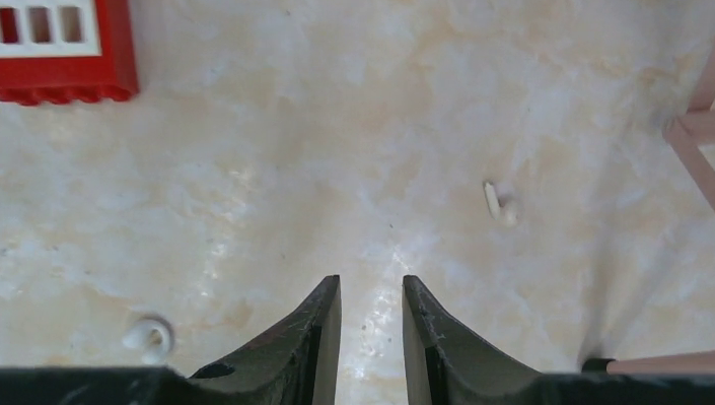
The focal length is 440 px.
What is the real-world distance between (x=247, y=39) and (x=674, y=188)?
298 millimetres

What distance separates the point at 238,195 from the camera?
0.271m

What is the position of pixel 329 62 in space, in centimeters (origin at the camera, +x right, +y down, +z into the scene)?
(-1.6, -8.4, 26.8)

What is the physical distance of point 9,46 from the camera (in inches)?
8.86

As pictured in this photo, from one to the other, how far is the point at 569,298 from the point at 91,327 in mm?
309

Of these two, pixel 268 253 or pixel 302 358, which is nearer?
pixel 302 358

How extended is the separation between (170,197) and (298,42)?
120mm

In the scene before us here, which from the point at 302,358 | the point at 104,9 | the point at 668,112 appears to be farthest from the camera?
the point at 668,112

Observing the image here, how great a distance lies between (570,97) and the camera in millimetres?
280

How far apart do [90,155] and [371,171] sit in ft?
0.539

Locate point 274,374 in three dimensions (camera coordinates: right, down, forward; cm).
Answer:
(-1.3, 2.7, 6.8)

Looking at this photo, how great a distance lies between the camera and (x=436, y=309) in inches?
4.17

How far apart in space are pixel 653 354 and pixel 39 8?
430mm

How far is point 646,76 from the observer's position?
0.927 ft

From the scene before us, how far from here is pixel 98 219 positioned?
26.7cm

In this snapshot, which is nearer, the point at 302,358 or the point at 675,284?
the point at 302,358

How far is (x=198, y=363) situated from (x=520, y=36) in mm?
290

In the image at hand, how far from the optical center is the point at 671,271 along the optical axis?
29.5cm

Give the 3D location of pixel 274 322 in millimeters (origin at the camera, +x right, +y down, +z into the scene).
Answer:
(-52, 76, 279)

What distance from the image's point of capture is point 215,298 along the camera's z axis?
10.83 inches

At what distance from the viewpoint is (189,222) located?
0.887 ft

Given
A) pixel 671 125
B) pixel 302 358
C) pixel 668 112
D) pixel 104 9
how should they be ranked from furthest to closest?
pixel 668 112 → pixel 671 125 → pixel 104 9 → pixel 302 358
